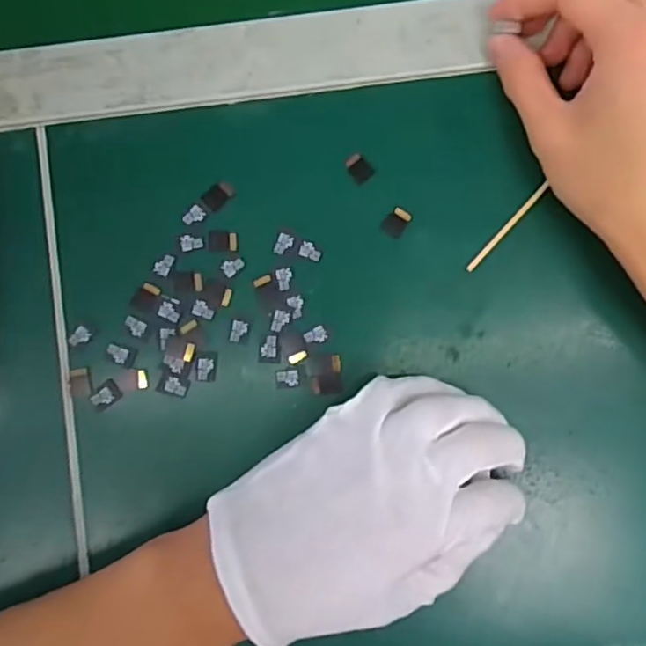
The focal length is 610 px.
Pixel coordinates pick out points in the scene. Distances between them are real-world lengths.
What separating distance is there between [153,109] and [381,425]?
0.196m

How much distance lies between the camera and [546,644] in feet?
1.027

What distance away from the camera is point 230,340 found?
315 millimetres

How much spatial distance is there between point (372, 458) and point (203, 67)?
0.702ft

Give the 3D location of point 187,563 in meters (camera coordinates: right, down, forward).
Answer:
(-0.059, 0.104, 0.266)

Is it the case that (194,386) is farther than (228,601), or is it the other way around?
(194,386)

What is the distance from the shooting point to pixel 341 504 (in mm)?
251

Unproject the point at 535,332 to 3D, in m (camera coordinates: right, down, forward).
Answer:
(0.107, 0.005, 0.308)

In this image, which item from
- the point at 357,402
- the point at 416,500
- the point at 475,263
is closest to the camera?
the point at 416,500

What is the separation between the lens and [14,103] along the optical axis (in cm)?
31.7

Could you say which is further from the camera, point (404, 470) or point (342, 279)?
point (342, 279)

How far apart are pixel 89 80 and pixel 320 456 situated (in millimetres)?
225

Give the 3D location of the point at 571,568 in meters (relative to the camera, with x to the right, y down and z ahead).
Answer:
(0.126, 0.125, 0.311)

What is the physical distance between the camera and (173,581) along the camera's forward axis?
261 millimetres

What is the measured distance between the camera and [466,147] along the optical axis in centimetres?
31.3

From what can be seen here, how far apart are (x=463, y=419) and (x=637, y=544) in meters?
0.122

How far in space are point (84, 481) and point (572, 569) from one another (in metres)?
0.253

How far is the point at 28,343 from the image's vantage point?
0.349m

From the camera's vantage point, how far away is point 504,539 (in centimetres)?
30.9

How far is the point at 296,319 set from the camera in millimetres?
314

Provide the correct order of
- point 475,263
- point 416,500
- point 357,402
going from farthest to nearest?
point 475,263, point 357,402, point 416,500

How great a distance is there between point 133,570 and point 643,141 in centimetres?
28.7

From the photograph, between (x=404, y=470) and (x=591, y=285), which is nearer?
(x=404, y=470)
